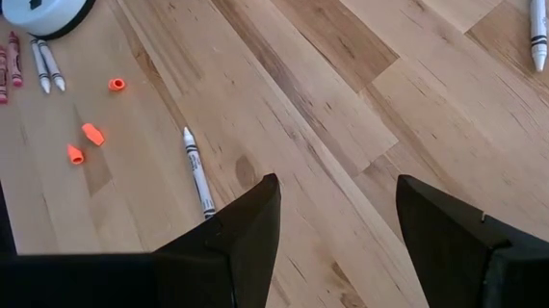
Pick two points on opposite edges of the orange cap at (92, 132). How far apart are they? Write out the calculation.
Actual size ≈ 2.8 cm
Endpoints: (84, 124), (102, 143)
Size in pixels = √((102 - 84)² + (143 - 124)²) = 26 px
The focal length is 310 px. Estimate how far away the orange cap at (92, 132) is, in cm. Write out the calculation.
Distance from the camera = focal length · actual size / size in pixels = 310 · 2.8 / 26 = 33.4 cm
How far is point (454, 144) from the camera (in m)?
0.214
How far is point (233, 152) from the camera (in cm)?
26.6
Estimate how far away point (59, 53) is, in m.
0.377
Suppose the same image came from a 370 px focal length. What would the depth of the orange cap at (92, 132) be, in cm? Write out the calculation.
Distance from the camera = focal length · actual size / size in pixels = 370 · 2.8 / 26 = 39.8 cm
